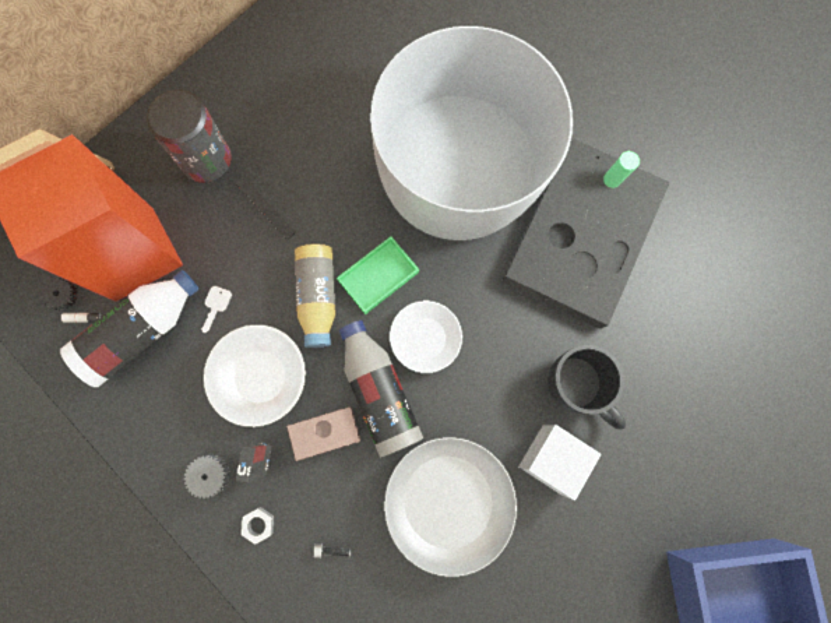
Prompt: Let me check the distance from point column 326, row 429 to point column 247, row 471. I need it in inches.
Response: Around 5 in

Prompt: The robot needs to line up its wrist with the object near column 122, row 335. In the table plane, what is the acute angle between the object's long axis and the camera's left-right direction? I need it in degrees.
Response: Around 41 deg

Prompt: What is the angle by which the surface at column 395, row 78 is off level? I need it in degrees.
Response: Around 88 deg

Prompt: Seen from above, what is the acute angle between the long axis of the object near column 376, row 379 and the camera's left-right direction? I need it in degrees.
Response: Around 66 deg

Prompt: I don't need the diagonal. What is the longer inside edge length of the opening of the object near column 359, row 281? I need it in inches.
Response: Around 3 in

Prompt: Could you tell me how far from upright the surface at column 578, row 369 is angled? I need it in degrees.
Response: Around 90 deg

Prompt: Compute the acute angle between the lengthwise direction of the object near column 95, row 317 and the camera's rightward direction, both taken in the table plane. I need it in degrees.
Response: Around 1 deg

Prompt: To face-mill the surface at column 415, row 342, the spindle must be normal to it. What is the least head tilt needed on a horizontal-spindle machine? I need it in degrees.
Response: Around 89 deg

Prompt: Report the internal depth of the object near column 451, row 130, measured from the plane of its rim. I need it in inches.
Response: Around 5 in

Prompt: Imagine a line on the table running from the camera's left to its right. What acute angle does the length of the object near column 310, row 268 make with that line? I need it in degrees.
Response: Around 86 deg

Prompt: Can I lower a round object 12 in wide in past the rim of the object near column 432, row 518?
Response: Nope

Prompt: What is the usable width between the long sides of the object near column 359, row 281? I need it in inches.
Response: Around 2 in

